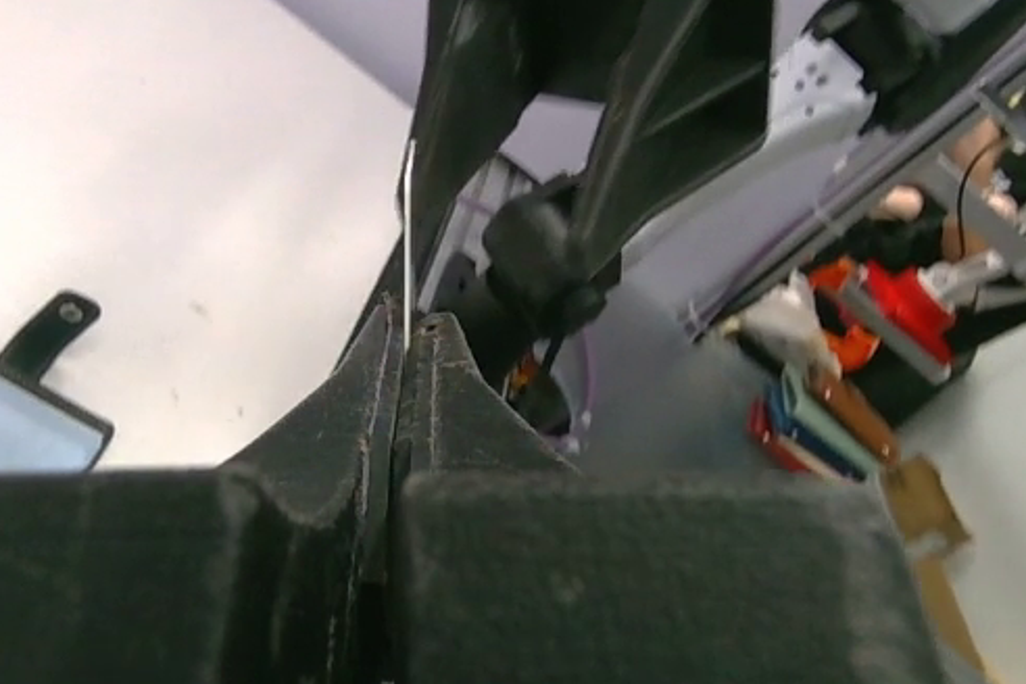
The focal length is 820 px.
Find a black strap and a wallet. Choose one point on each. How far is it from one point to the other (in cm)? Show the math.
Black strap: at (59, 324), depth ≈ 37.2 cm
Wallet: at (841, 397), depth ≈ 78.1 cm
Offset across the image ≈ 56.3 cm
Depth offset = 78.1 - 37.2 = 40.9 cm
Distance = √(offset across the image² + depth offset²) = √(56.3² + 40.9²) = 69.6 cm
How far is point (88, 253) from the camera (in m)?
0.440
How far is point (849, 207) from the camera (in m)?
0.759
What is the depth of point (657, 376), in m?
0.760
